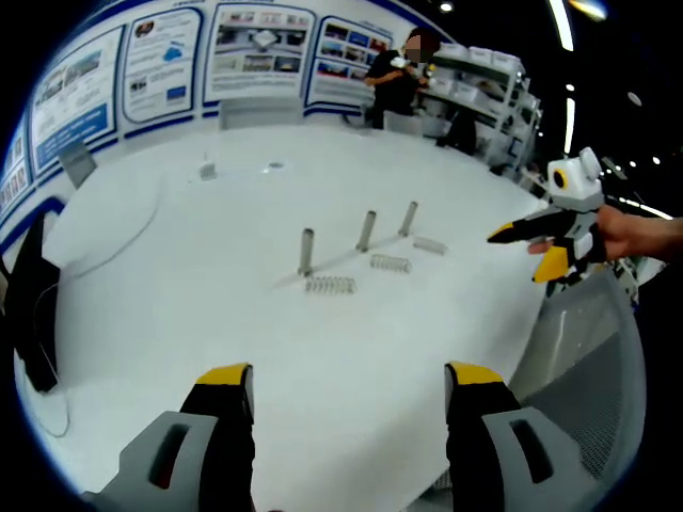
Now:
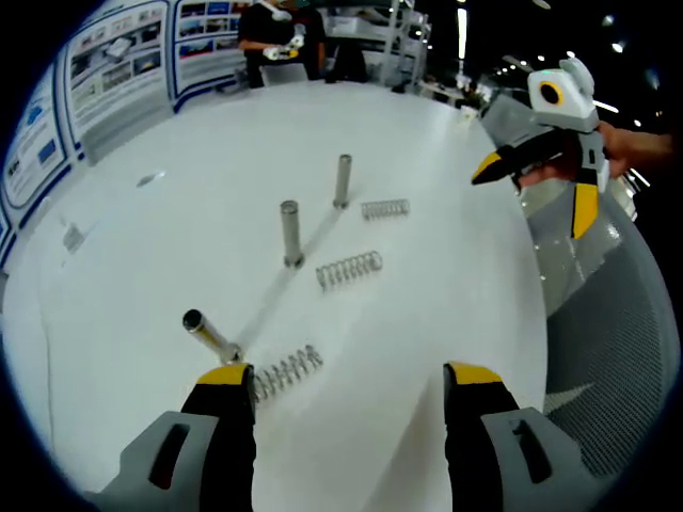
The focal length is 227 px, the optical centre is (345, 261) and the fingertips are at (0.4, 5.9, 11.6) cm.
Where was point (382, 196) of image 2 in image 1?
[431, 237]
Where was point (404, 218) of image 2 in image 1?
[440, 256]
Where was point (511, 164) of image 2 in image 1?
[521, 233]
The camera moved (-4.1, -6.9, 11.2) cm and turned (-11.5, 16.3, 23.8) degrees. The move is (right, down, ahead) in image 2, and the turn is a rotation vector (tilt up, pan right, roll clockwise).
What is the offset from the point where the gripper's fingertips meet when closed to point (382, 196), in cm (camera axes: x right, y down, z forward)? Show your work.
Same point in image 1: (431, 237)
Lens distortion: too large to triangulate
Depth by eye ≈ 25.9 cm
Right of the camera ≈ 4.4 cm
Down from the camera ≈ -7.7 cm
Offset = (right, down, depth) − fingertips = (4.4, -7.7, 25.9) − (0.4, 5.9, 11.6) = (4.0, -13.6, 14.3) cm
Would closing now pinch that exact spot? no
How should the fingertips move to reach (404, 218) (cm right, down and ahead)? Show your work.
Same point in image 1: (440, 256)
Lens distortion: too large to triangulate
Depth by eye ≈ 23.7 cm
Right of the camera ≈ 6.5 cm
Down from the camera ≈ -4.7 cm
Offset = (right, down, depth) − fingertips = (6.5, -4.7, 23.7) − (0.4, 5.9, 11.6) = (6.1, -10.6, 12.1) cm
Would closing now pinch that exact spot? no
